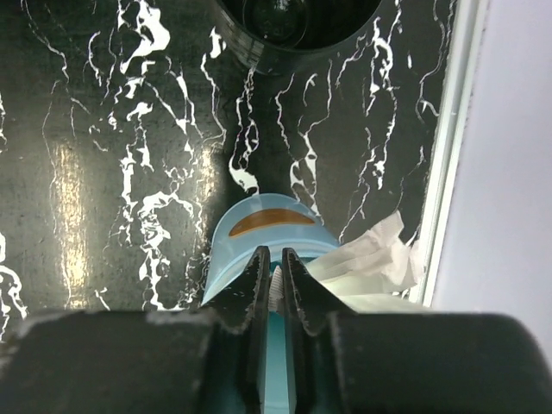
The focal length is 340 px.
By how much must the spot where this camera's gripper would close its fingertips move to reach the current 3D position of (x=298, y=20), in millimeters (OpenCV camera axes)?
(16, -156, 91)

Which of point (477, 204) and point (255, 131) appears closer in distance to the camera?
point (255, 131)

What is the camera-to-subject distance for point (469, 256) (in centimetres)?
34.5

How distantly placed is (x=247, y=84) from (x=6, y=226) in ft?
0.786

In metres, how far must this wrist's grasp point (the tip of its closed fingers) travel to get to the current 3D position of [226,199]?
0.167

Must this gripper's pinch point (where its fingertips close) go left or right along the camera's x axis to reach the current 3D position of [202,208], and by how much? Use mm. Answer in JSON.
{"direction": "left", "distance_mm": 68}

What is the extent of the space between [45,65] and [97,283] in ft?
0.617

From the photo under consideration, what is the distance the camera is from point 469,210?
0.347 metres

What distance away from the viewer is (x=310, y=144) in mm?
306

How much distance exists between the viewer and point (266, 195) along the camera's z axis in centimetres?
30.8

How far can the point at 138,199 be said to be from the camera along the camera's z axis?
0.973 feet

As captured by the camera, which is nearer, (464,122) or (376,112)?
(376,112)

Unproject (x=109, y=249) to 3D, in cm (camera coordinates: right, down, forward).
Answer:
(-15.4, 3.5, 30.3)

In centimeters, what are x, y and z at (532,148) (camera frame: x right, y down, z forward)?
(21.3, -5.2, 28.1)

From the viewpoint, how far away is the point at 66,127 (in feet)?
0.905

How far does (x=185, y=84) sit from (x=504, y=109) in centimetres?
28.8

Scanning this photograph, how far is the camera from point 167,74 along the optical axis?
0.910 feet

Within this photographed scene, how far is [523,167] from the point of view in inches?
11.33

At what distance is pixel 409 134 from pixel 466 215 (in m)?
0.111

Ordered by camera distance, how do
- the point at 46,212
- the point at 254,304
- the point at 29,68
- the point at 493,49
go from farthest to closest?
1. the point at 493,49
2. the point at 46,212
3. the point at 29,68
4. the point at 254,304

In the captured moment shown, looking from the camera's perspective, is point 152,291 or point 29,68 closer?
point 29,68

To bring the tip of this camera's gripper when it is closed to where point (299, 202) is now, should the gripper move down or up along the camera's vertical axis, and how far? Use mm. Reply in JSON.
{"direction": "up", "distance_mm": 27}

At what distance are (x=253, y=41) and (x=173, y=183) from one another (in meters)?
0.176

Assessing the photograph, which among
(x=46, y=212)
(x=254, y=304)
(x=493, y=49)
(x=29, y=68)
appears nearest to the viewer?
(x=254, y=304)

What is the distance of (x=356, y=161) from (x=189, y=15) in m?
0.188

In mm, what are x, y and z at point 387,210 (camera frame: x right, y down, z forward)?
(106, 0, 330)

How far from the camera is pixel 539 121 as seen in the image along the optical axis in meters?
0.276
